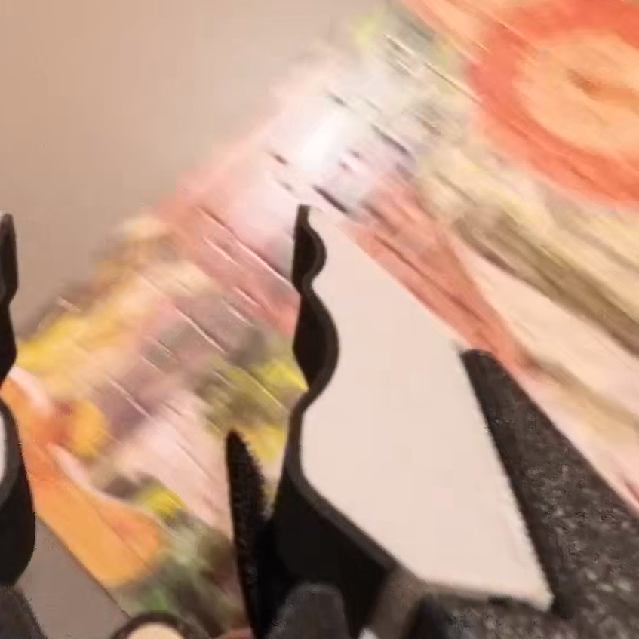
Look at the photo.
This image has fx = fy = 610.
which one closer to camera, the point at column 2, row 519 or the point at column 347, row 222? Reply in plain English.
=> Of the point at column 2, row 519 and the point at column 347, row 222, the one in front from the camera's view is the point at column 2, row 519.
Say the depth of the point at column 503, row 357. Round it. Reply in plain English.
=> In this image, the depth of the point at column 503, row 357 is roughly 23 centimeters.
Estimate how far the point at column 2, row 519 lies from the point at column 345, row 121 in the physical scene. Round it. Reply in plain English.
=> The segment joining the point at column 345, row 121 and the point at column 2, row 519 has a length of 21 centimeters.
ok so the point at column 117, row 274 and the point at column 454, row 566, which one is further away from the camera in this shot
Reply in plain English.
=> Comparing how far the point at column 117, row 274 and the point at column 454, row 566 are from the camera, the farther is the point at column 117, row 274.
What is the distance between the camera and the point at column 345, row 121? Round it. Reply in plain English.
=> Measured from the camera, the point at column 345, row 121 is 24 centimeters away.
Q: distance between the point at column 117, row 274 and the point at column 347, row 222? Round it. Reply in plain English.
=> The point at column 347, row 222 lies at a distance from the point at column 117, row 274 of about 9 centimeters.
How much is the distance from the point at column 454, row 566 to the point at column 503, row 357? Round it. Reply in plain English.
=> The vector from the point at column 454, row 566 to the point at column 503, row 357 has a length of 17 centimeters.
